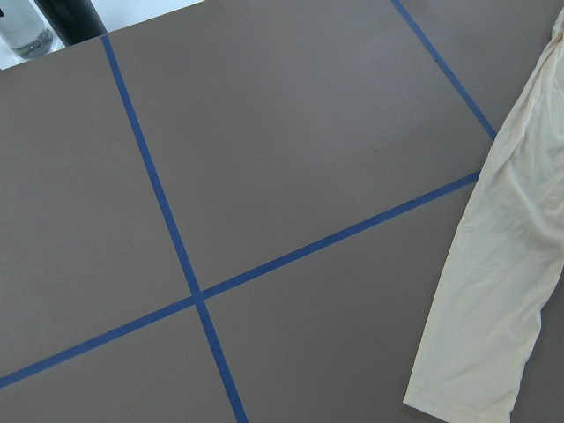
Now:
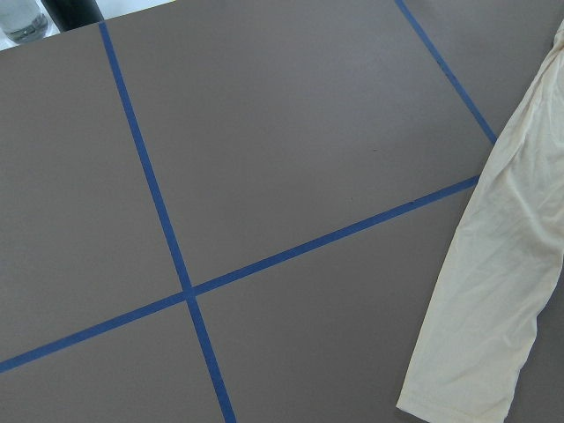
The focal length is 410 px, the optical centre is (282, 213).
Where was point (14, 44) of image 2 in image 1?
[21, 60]
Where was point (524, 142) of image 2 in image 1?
[524, 136]
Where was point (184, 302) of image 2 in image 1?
[193, 307]
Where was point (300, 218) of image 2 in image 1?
[303, 221]
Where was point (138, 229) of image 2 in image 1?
[147, 237]
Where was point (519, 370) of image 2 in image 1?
[524, 363]
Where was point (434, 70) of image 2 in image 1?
[432, 67]
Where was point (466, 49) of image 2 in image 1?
[464, 46]
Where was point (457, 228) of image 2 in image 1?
[459, 225]
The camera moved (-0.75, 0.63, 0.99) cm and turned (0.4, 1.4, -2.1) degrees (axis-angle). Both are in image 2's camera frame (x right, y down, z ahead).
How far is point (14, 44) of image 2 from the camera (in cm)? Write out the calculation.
Same point in image 1: (21, 60)
Lens distortion: small
With the camera's turn undone = (21, 60) rotated by (-0.4, -1.4, 2.1) degrees = (13, 51)
Disparity in y = 51 − 44 = 7 px, too small to triangulate
Estimated depth ≈ 64.7 cm
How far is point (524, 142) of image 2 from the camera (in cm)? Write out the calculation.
Same point in image 1: (524, 136)
Lens distortion: small
With the camera's turn undone = (524, 136) rotated by (-0.4, -1.4, 2.1) degrees = (513, 149)
Disparity in x = 513 − 524 = -11 px
Pixels from centre = 513 − 282 = 231 px
Depth = (focal length × move right − pixels from centre × move ahead) / disparity = (410 × (-0.75) − 231 × 0.99) / (-11) = (-307.5 − 228.69) / (-11) = -536.19 / (-11) = 48.7 cm
